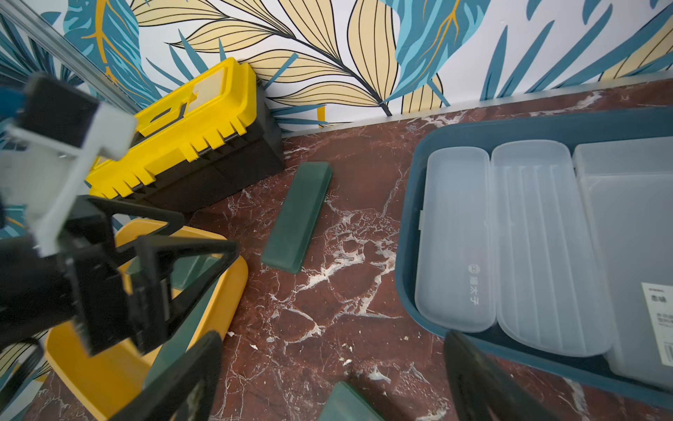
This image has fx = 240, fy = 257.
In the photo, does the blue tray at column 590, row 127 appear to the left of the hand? nope
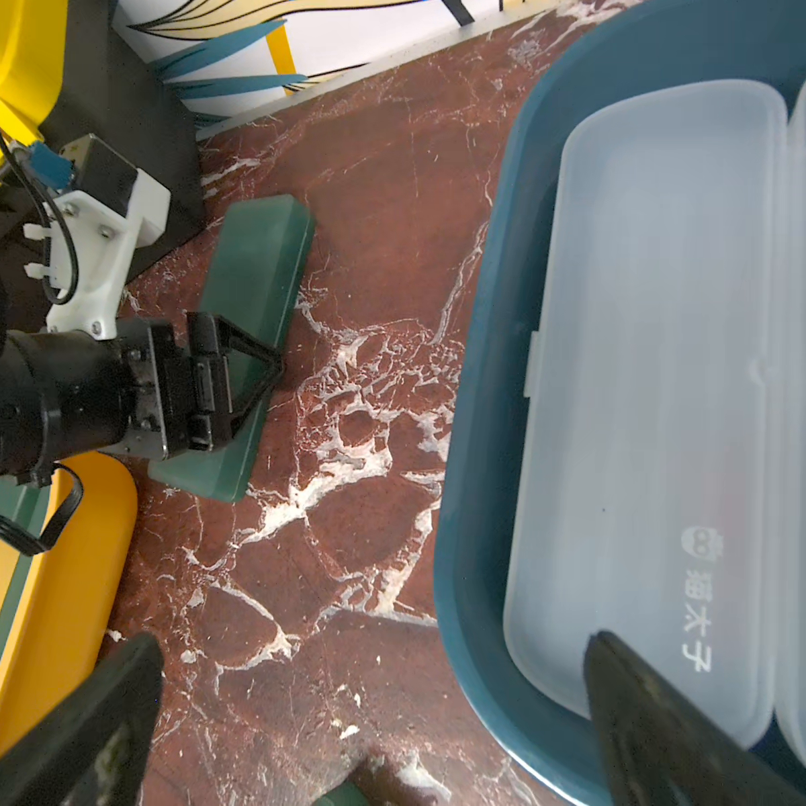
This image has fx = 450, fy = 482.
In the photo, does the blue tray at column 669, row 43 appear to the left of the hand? nope
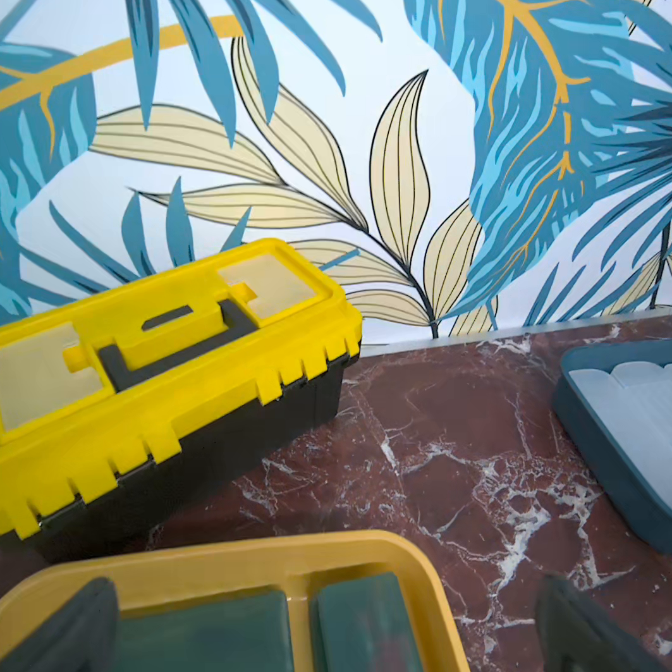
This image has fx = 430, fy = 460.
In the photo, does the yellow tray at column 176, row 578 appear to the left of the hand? yep
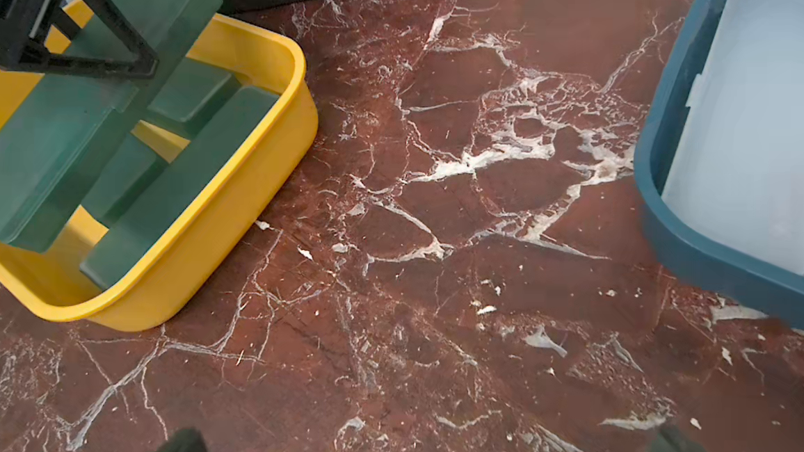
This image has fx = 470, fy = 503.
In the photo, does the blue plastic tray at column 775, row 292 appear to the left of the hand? nope
